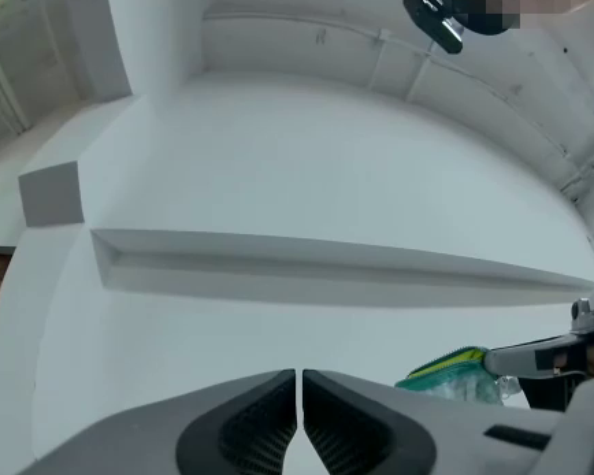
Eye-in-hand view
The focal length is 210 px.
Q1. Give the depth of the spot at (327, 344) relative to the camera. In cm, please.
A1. 58.2 centimeters

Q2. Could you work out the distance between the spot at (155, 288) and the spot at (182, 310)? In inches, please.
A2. 5.3 inches

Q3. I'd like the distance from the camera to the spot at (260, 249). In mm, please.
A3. 655 millimeters

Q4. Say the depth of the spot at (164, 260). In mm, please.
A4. 673 millimeters

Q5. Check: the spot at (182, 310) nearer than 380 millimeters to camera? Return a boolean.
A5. False

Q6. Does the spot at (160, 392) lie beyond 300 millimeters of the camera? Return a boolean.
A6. True

